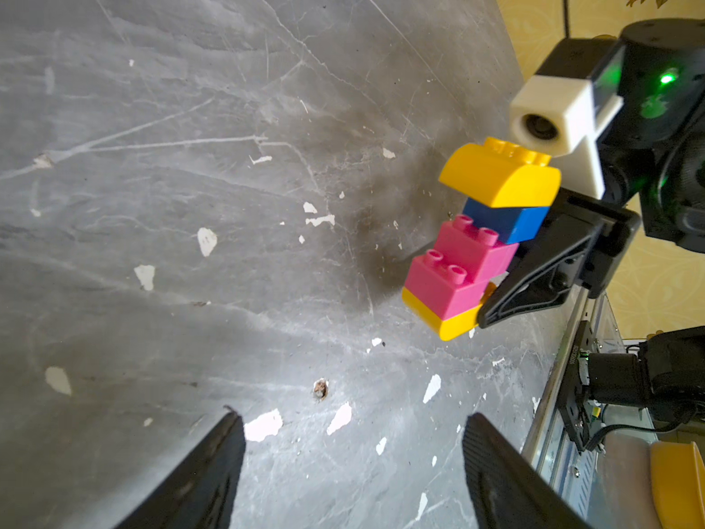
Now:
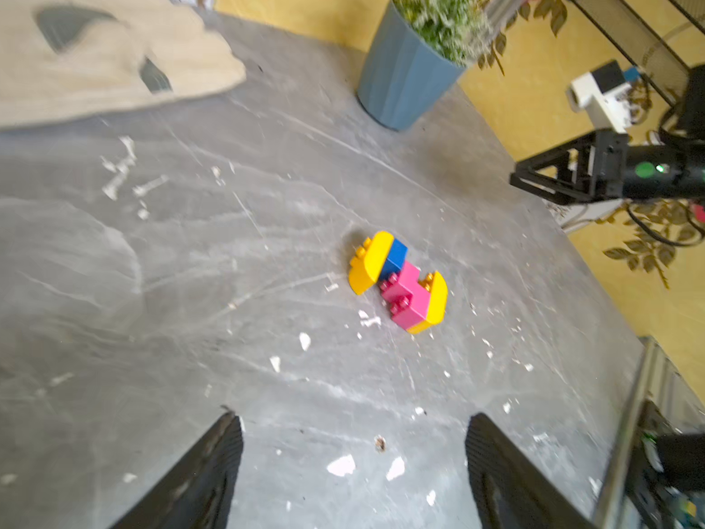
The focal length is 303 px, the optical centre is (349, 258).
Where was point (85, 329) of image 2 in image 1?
out of view
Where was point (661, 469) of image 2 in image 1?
[587, 382]
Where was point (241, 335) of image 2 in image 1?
[67, 221]
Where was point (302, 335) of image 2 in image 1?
[203, 231]
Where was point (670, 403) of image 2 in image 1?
[597, 322]
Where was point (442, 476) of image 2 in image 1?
[396, 418]
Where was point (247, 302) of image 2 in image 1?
[81, 159]
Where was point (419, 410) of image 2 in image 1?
[376, 342]
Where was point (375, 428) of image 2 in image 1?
[316, 369]
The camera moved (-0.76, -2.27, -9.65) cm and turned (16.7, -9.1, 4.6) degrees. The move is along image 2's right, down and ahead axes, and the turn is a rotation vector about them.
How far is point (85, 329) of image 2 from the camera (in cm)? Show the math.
Match in image 1: out of view, so can't triangulate
Estimated depth ≈ 18.2 cm
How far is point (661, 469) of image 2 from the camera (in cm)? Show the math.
Match in image 1: (587, 382)
Lens distortion: small, but non-square pixels can throw off triangulation
Estimated depth ≈ 38.8 cm
